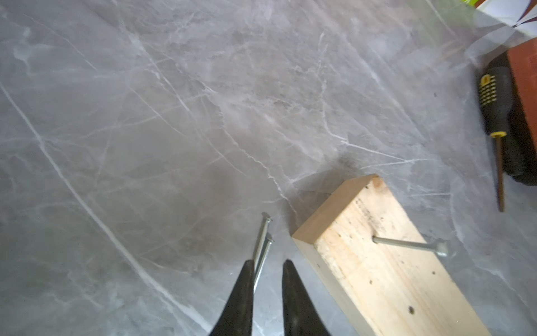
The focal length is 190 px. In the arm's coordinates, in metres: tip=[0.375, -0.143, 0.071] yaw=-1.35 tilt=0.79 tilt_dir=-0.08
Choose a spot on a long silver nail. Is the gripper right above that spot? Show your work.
Long silver nail: at (439, 247)
Going straight down, the gripper lands at: (246, 254)
Error right in the image ≈ 0.084 m
Error up in the image ≈ 0.010 m
Image right, in the arm's axes = (cos(yaw), sin(yaw)) = (cos(-1.35), sin(-1.35)) = (0.219, -0.976)
Image up, in the arm's axes = (-sin(yaw), cos(yaw)) = (0.976, 0.219)
Move = error right × image right + error up × image up = 0.084 × (0.219, -0.976) + 0.010 × (0.976, 0.219) = (0.028, -0.080) m
Goal = tip + move = (0.375, -0.143) + (0.028, -0.080) = (0.403, -0.223) m
Length of the move = √(0.028² + (-0.080)²) = 0.085 m
Lined up (within 0.02 m)? 0.085 ≥ 0.02, so no
